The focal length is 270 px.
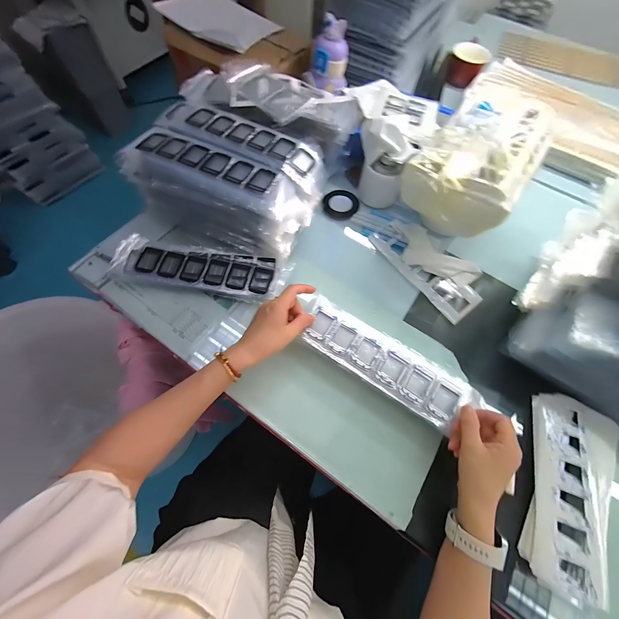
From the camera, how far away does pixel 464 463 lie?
338 mm

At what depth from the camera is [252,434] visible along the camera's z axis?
0.551 meters

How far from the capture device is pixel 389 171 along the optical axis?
0.529 meters

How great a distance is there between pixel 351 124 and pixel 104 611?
700 millimetres

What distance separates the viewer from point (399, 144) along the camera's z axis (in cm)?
50.0

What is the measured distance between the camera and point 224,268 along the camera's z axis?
486 mm

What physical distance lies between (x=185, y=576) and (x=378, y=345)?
0.326 metres

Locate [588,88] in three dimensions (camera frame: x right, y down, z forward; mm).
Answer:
(927, -736, 905)

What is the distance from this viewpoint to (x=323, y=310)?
1.431 feet

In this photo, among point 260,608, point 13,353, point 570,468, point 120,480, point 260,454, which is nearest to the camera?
point 260,608

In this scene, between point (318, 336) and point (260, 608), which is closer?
point (260, 608)

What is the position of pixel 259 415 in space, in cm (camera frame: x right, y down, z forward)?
(-7.5, 15.9, 40.8)

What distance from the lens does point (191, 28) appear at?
2.518 feet

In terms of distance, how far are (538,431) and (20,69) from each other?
7.884ft

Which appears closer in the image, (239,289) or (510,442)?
(510,442)

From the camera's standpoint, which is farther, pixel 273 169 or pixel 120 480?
pixel 273 169

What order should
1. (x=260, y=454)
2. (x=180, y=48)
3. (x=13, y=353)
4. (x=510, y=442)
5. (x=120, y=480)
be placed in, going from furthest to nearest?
(x=180, y=48)
(x=13, y=353)
(x=260, y=454)
(x=510, y=442)
(x=120, y=480)

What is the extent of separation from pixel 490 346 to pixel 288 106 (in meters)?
0.611

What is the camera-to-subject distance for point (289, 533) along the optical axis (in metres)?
0.385

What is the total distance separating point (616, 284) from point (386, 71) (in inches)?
28.10

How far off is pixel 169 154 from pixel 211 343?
1.035ft

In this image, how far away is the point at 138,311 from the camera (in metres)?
0.467

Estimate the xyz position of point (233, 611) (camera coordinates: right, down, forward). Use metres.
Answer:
(-0.060, 0.238, 0.215)
